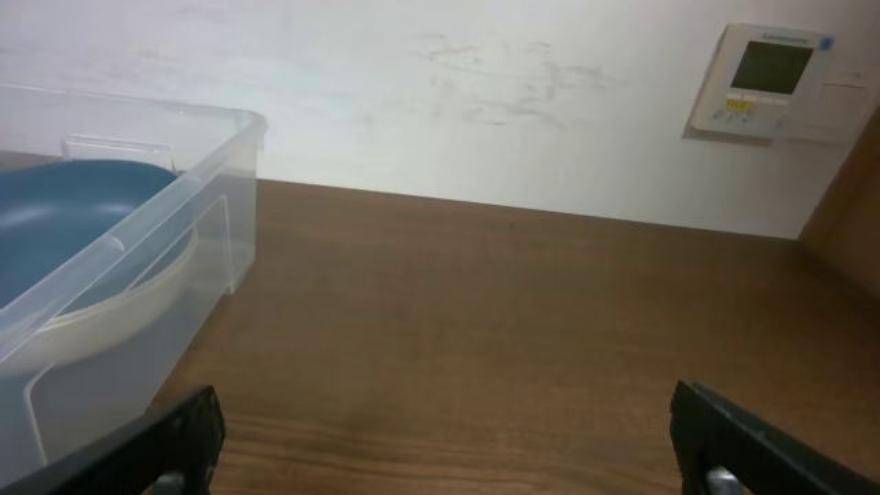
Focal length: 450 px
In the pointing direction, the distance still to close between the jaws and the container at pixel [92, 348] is 9.3 centimetres.
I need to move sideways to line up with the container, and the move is 15.9 centimetres left.
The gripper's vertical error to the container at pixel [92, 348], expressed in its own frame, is 5.6 centimetres down.
